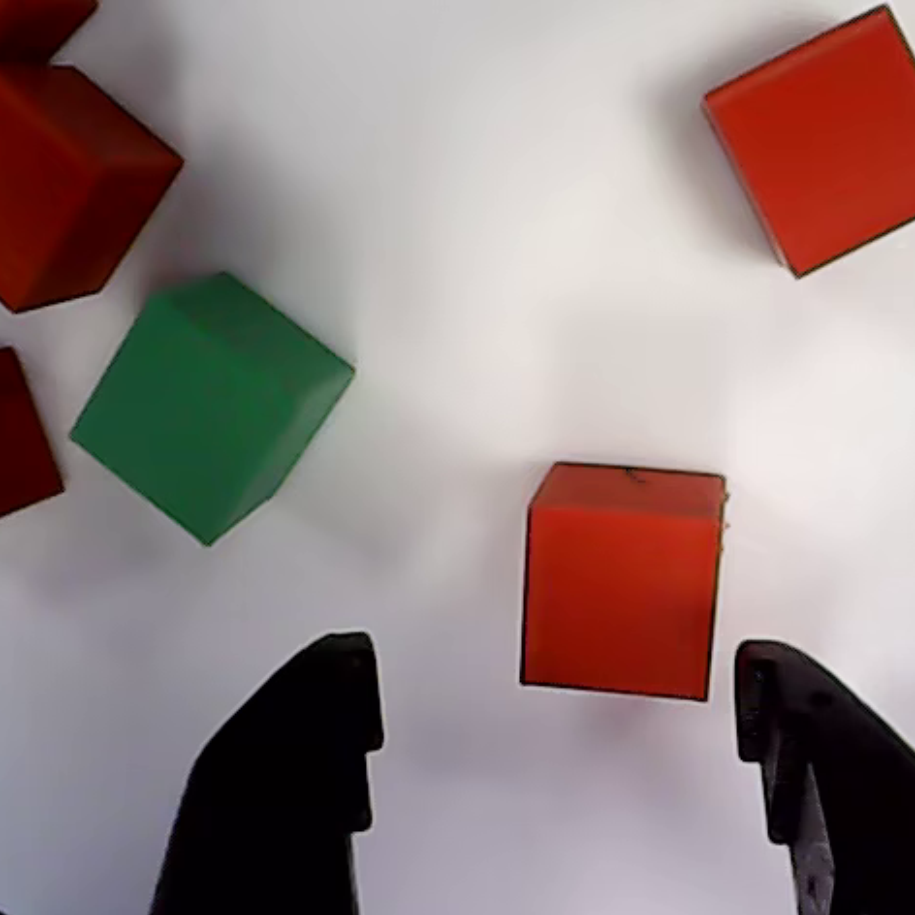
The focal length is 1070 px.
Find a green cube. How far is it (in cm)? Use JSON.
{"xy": [218, 388], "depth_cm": 11.0}
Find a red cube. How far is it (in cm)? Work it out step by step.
Position in the image: (623, 547)
Opposite edges: (610, 691), (631, 469)
Size in pixels = sqrt((631 - 610)^2 + (691 - 469)^2) = 223 px
Actual size: about 2.6 cm
Distance from the camera = focal length * actual size / size in pixels = 1070 * 2.6 / 223 = 12.5 cm
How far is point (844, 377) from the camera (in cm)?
12.6
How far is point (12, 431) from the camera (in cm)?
12.4
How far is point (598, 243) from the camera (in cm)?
12.5
